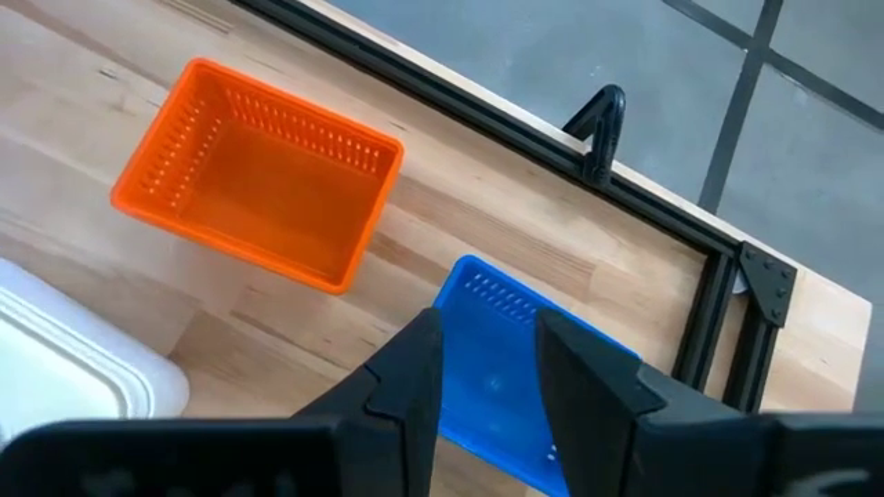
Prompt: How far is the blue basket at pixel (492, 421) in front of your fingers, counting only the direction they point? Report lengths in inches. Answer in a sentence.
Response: That'd be 7.4 inches.

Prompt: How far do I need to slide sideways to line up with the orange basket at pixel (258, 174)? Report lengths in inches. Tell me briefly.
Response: Just about 6.4 inches to the left.

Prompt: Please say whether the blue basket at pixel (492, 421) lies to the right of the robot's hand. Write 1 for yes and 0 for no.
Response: 1

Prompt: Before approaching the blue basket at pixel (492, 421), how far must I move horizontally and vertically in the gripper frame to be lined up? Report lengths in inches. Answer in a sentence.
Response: The gripper should go 0.9 inches to the right and 7.7 inches down.

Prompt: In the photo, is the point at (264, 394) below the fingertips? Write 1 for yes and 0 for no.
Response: 1.

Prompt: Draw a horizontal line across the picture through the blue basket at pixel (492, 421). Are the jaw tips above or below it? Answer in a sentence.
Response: The jaw tips appear above the blue basket at pixel (492, 421) in the picture.

